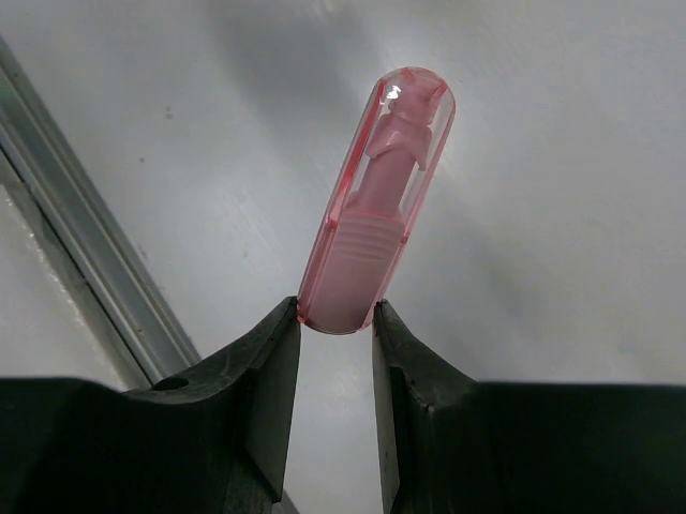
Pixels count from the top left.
the spot at x=202, y=254 observed depth:
305 mm
the spot at x=66, y=284 to the spot at x=610, y=330 straight line:
391 mm
the spot at x=100, y=116 distance from viewpoint:
307 mm
direct distance the spot at x=613, y=229–the spot at x=62, y=47:
398 mm
depth at the spot at x=66, y=284:
328 mm
the spot at x=613, y=229 camera range:
248 mm
